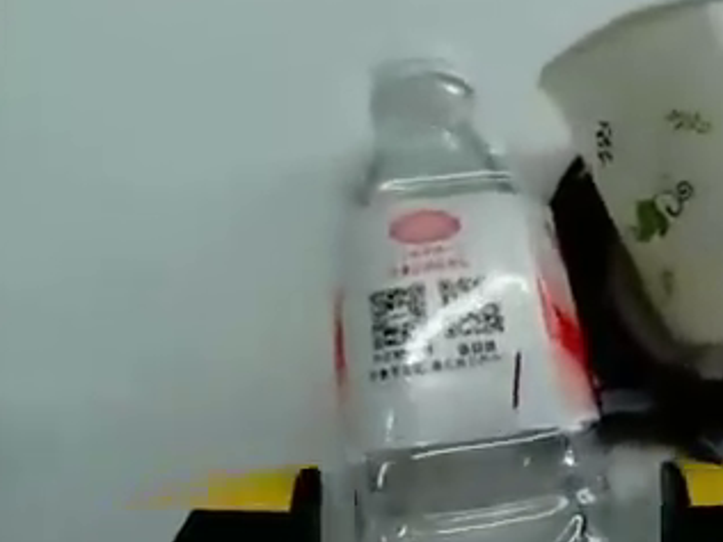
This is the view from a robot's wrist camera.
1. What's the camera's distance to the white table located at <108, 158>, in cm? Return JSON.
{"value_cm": 19.1}
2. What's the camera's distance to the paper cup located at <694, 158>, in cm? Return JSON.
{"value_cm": 8.6}
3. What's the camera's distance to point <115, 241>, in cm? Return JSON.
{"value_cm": 17.3}
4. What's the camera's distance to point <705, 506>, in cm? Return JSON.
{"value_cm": 6.6}
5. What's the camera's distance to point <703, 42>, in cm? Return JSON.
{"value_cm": 7.6}
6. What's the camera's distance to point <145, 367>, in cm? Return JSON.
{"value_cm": 15.2}
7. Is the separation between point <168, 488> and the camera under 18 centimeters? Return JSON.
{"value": true}
